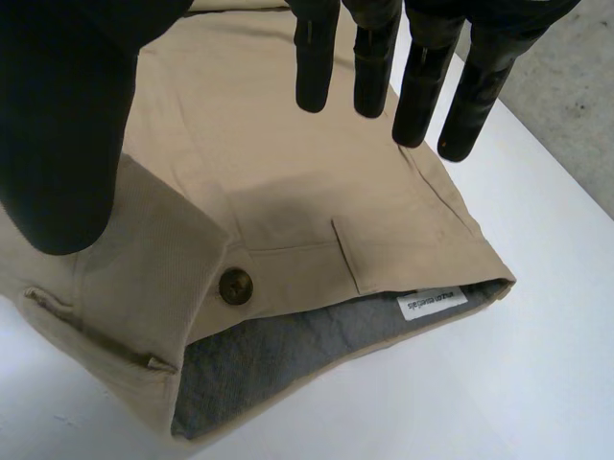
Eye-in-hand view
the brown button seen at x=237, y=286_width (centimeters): 2
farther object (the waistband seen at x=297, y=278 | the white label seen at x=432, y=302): white label
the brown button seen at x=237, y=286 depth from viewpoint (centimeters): 20
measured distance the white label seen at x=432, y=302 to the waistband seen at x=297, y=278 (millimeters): 112
